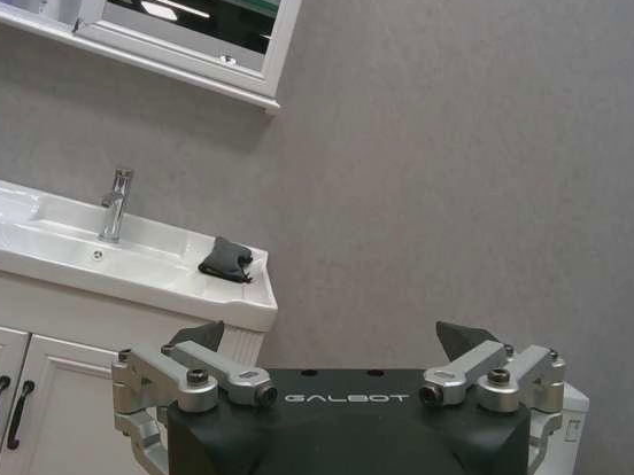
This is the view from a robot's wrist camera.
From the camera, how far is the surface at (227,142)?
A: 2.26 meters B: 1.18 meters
B
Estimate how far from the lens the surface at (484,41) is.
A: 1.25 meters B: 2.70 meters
A
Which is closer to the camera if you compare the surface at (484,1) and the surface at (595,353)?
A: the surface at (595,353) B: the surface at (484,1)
B
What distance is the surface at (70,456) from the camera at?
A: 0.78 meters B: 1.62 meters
A
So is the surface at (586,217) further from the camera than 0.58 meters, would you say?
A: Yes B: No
A
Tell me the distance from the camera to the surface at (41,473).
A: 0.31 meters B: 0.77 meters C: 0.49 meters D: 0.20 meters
B
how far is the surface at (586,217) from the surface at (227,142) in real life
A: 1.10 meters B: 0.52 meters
A
